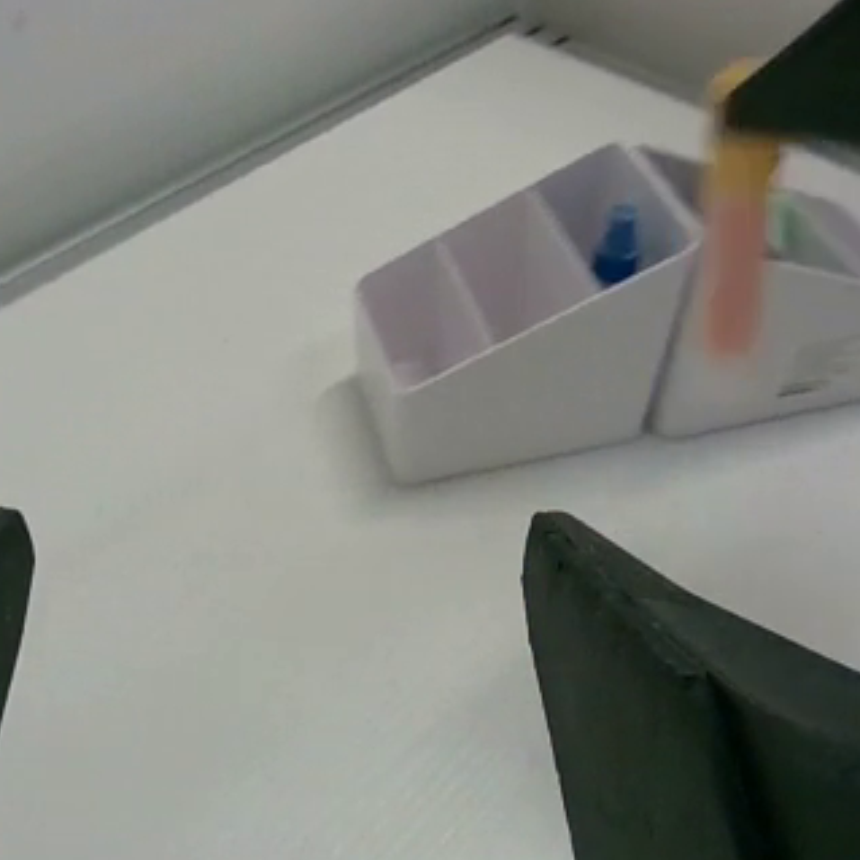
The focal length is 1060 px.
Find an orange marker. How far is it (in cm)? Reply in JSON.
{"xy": [745, 160], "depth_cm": 36.6}
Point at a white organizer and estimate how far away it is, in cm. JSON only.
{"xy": [500, 359], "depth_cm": 50.6}
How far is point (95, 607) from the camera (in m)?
0.516
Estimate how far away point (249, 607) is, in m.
0.512
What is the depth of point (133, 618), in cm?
51.0
